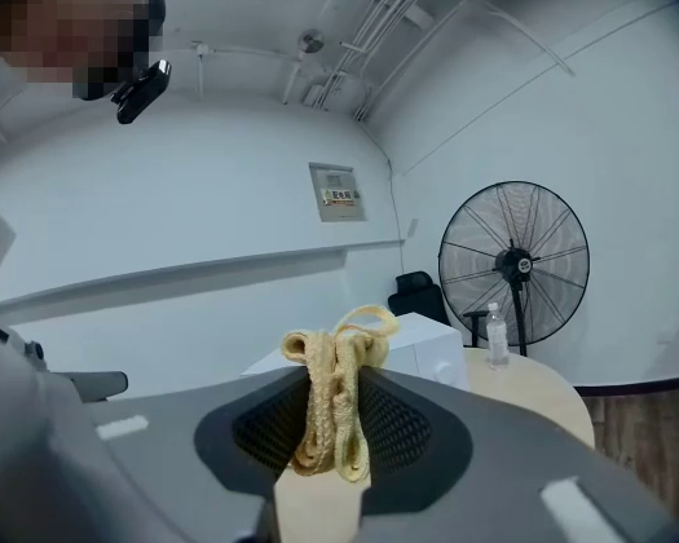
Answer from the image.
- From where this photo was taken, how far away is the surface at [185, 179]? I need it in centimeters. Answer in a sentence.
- From the lens, the surface at [185, 179] is about 102.4 cm away.
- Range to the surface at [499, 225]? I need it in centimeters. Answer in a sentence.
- Measured from the camera, the surface at [499, 225] is 78.6 cm away.
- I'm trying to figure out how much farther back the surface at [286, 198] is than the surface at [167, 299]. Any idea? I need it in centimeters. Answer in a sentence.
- The front-to-back separation from the surface at [167, 299] back to the surface at [286, 198] is 35.8 cm.
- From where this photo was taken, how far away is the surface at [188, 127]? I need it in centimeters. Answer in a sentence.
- As far as I can tell, the surface at [188, 127] is 106.3 cm from the camera.
